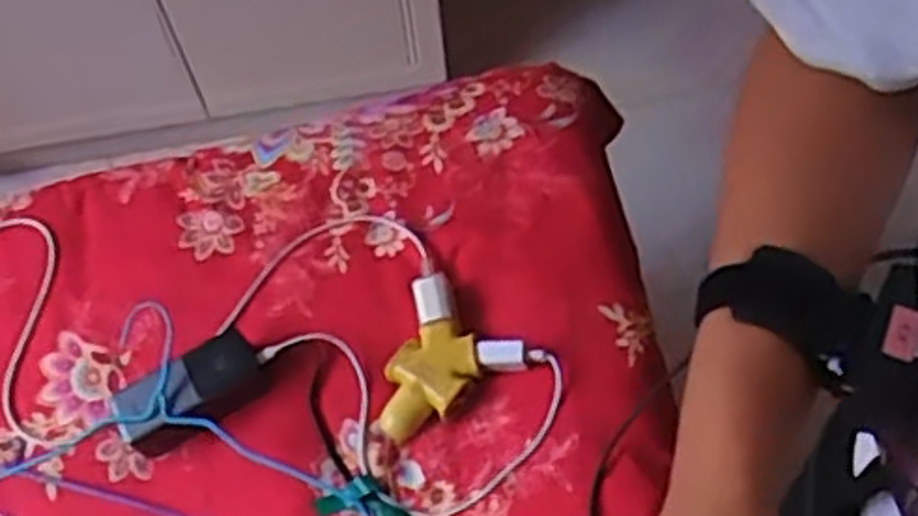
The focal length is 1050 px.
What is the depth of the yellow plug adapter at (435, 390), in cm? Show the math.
Endpoints: (472, 333), (383, 435)
True span ≈ 12.1 cm
Span in pixels = √((472 - 383)² + (435 - 333)²) = 135 px
Depth = focal length × true span / span in pixels = 1050 × 12.1 / 135 = 94.1 cm
